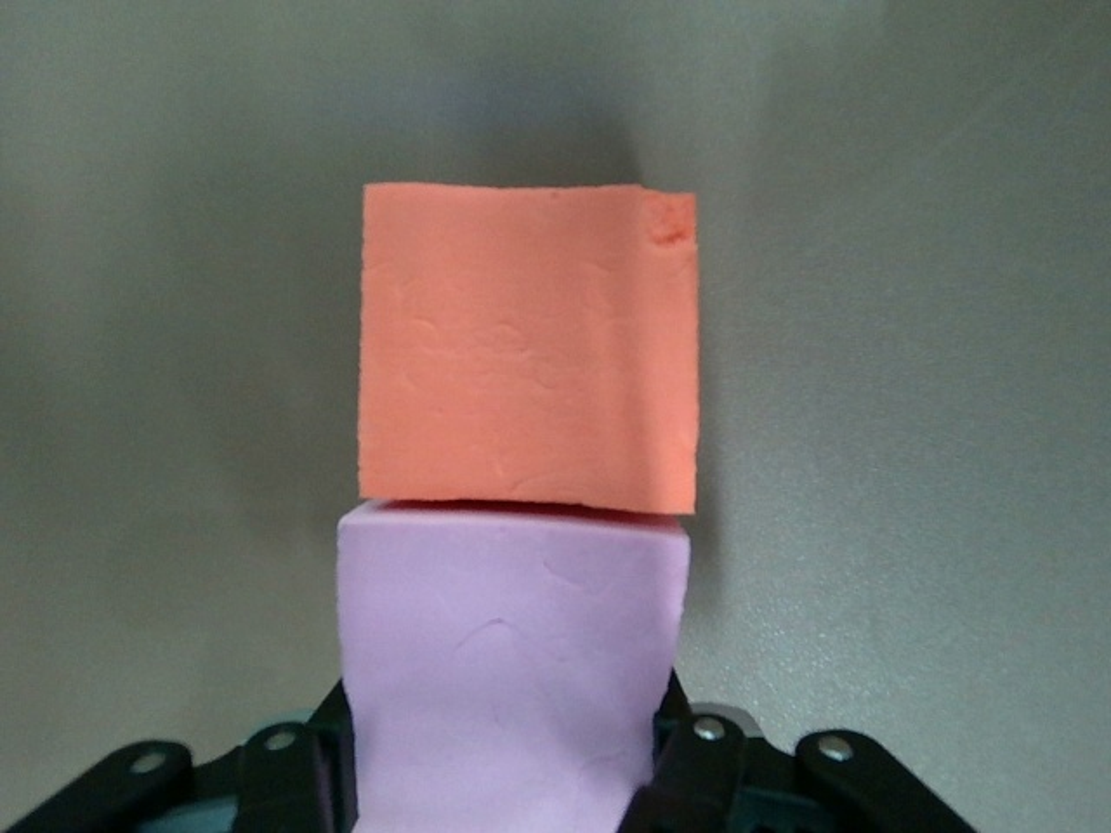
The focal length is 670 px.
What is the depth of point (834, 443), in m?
0.17
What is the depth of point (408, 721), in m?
0.12
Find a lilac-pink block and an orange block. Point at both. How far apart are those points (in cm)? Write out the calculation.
Lilac-pink block: pixel (511, 632), depth ~ 11.8 cm
Orange block: pixel (530, 360), depth ~ 12.1 cm
Gap in the image plane ~ 4.8 cm
Depth gap = 12.1 - 11.8 = 0.3 cm
Distance = sqrt(gap in the image plane**2 + depth gap**2) = sqrt(4.8**2 + 0.3**2) = 4.8 cm
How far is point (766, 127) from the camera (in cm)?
17.2
